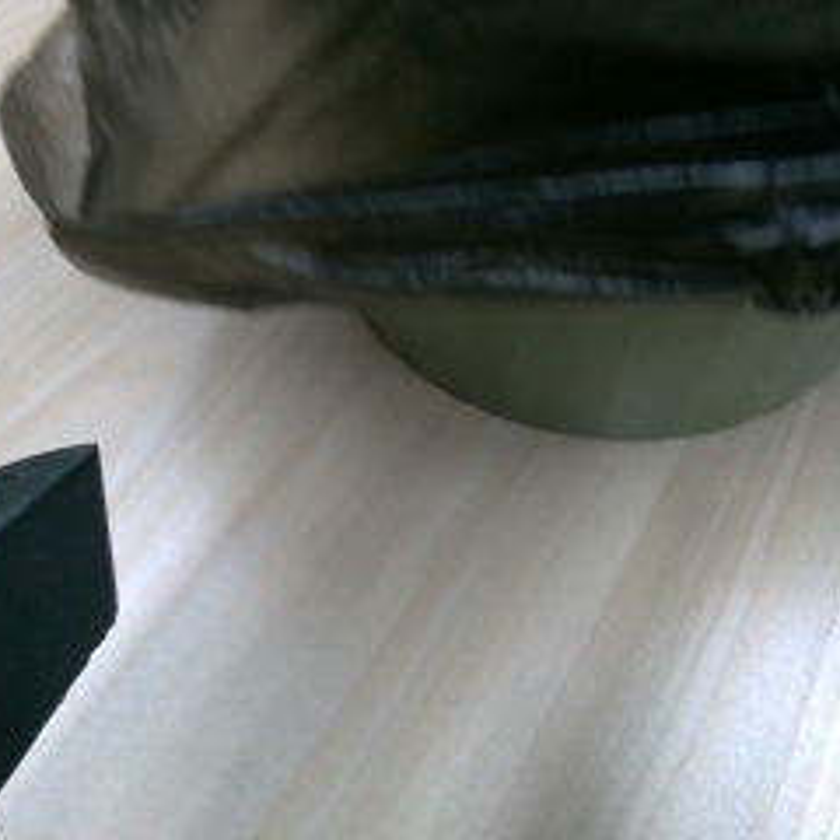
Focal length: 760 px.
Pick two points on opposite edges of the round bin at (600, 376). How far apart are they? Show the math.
True span ≈ 10.7 cm
Edges: (414, 371), (827, 371)
Apparent span = 827 − 414 = 413 px
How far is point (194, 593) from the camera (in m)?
0.18
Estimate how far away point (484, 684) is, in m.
0.17
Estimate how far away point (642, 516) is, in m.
0.19
